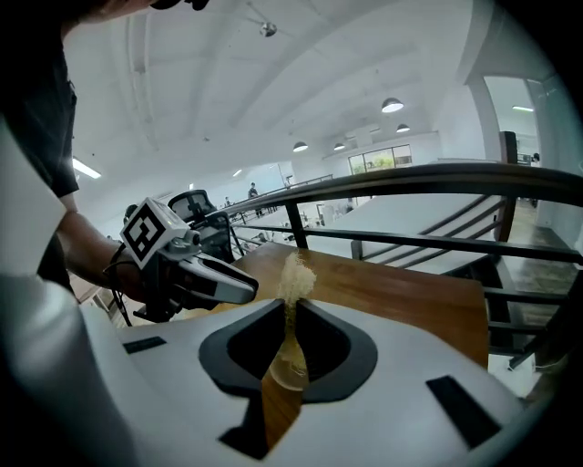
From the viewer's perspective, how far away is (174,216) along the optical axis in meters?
0.173

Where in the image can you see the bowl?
(289, 369)

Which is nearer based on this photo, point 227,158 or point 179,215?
point 179,215

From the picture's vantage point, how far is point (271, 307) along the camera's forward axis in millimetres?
88

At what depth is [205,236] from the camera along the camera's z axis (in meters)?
0.855

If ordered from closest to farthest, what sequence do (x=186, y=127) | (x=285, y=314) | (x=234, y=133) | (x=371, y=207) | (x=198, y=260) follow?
(x=285, y=314)
(x=198, y=260)
(x=371, y=207)
(x=186, y=127)
(x=234, y=133)

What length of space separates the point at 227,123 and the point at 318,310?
503.2 cm

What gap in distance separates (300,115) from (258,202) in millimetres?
4949

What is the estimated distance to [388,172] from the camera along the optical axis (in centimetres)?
34.3

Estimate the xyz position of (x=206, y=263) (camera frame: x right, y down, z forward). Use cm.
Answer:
(-13.0, 5.0, 19.0)

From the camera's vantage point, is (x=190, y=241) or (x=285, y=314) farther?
(x=190, y=241)

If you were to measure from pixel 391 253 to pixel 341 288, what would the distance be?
1.934 m

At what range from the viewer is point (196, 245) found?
0.192m

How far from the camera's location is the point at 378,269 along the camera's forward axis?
391mm

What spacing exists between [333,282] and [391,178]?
0.367 m

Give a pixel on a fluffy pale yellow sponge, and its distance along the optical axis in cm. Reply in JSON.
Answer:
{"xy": [297, 277], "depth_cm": 10.9}

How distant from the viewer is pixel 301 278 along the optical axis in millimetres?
108

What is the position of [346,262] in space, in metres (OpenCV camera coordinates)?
(0.211, 0.117, 0.480)

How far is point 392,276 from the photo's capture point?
13.47 inches
